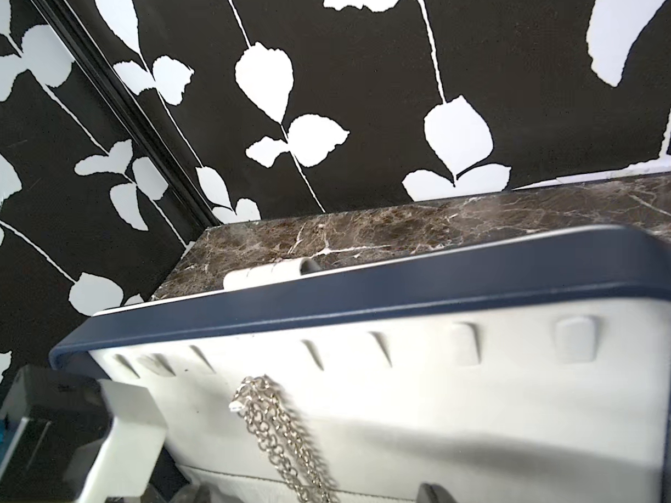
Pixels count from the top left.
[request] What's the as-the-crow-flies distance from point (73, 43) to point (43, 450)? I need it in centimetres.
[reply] 70.4 cm
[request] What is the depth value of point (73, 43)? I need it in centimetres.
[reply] 60.1 cm
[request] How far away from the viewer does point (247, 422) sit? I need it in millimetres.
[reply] 156 mm
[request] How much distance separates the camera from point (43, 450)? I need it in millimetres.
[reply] 107 mm
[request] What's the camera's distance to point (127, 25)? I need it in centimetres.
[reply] 56.7 cm
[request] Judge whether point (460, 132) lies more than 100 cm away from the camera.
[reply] no
